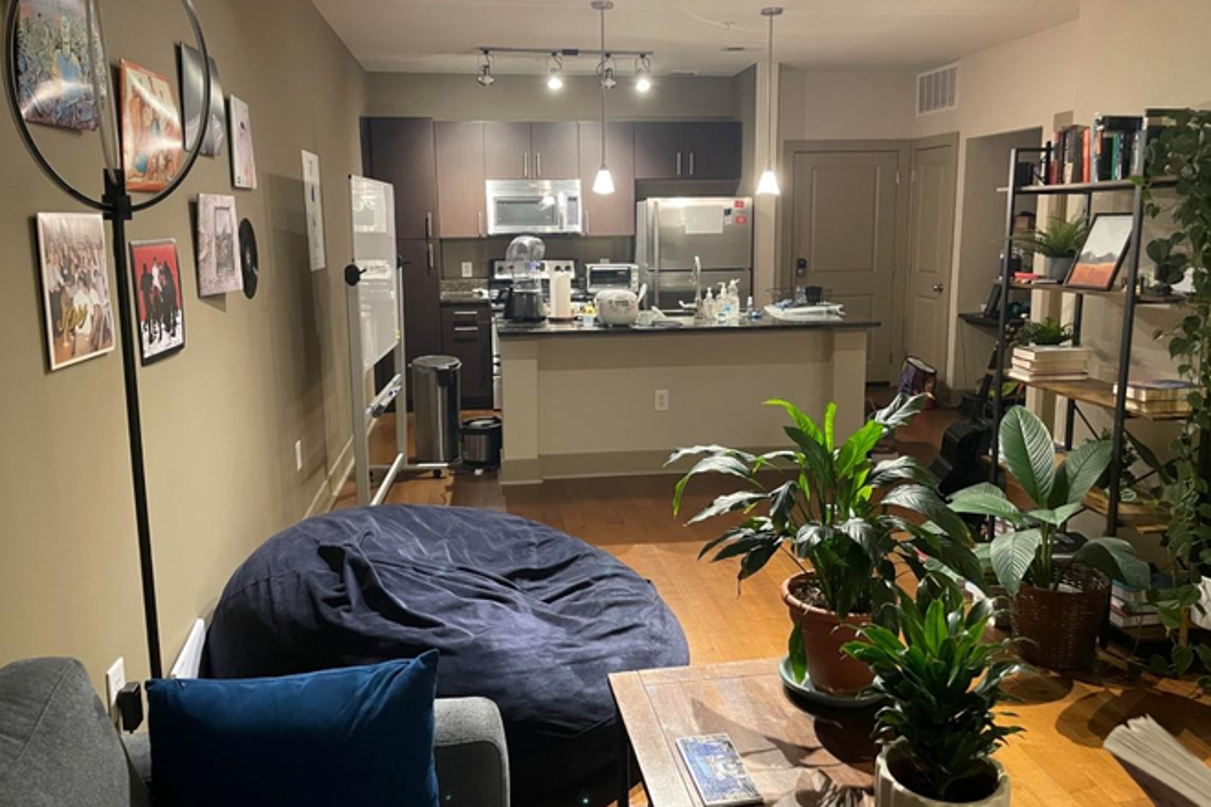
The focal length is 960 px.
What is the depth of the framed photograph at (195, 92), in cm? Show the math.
Edge pixels: (197, 50), (206, 156)
Real size ≈ 33.8 cm
Size in pixels = √((206 − 197)² + (156 − 50)²) = 106 px
Depth = focal length × real size ÷ size in pixels = 960 × 33.8 ÷ 106 = 306.1 cm
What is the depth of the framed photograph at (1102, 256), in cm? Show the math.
Edge pixels: (1120, 212), (1086, 289)
Real size ≈ 31.2 cm
Size in pixels = √((1120 − 1086)² + (289 − 212)²) = 84 px
Depth = focal length × real size ÷ size in pixels = 960 × 31.2 ÷ 84 = 356.6 cm
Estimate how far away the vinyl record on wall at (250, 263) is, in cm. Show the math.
Edge pixels: (246, 218), (252, 298)
Real size ≈ 30.7 cm
Size in pixels = √((252 − 246)² + (298 − 218)²) = 80 px
Depth = focal length × real size ÷ size in pixels = 960 × 30.7 ÷ 80 = 368.4 cm
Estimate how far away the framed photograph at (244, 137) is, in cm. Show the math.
Edge pixels: (239, 98), (245, 190)
Real size ≈ 34.4 cm
Size in pixels = √((245 − 239)² + (190 − 98)²) = 92 px
Depth = focal length × real size ÷ size in pixels = 960 × 34.4 ÷ 92 = 359.0 cm
